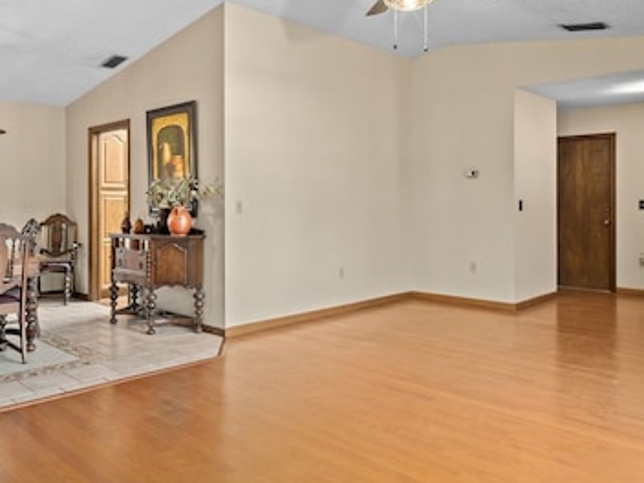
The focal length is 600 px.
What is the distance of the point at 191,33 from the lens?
220 inches

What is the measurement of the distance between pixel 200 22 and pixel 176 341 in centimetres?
297

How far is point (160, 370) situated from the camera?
170 inches

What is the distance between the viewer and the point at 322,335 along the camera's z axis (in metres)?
5.62

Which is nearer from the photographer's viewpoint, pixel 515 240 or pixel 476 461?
pixel 476 461

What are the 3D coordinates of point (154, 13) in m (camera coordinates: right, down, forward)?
(-1.54, -2.10, 5.20)

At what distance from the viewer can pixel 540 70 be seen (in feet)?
22.0

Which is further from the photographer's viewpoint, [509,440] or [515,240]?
[515,240]

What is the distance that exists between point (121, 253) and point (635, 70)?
527cm

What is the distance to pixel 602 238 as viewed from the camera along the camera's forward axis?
28.3 feet

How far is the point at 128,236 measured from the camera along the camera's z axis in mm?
5522

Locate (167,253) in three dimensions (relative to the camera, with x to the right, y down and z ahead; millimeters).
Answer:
(-1424, 111, 5375)

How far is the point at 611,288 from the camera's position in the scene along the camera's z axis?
860 centimetres

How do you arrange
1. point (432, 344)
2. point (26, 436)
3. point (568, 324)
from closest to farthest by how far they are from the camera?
1. point (26, 436)
2. point (432, 344)
3. point (568, 324)

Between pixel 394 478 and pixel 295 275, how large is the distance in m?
3.33

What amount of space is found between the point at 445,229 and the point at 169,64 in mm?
3754

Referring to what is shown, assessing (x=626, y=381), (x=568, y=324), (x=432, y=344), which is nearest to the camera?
(x=626, y=381)

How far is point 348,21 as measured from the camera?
5.96 meters

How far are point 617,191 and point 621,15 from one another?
3590mm

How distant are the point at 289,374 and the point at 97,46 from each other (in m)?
3.80

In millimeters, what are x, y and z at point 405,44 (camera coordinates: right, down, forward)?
(935, -2273, 6971)

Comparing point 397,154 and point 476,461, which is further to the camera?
point 397,154

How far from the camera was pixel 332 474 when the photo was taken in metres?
2.88
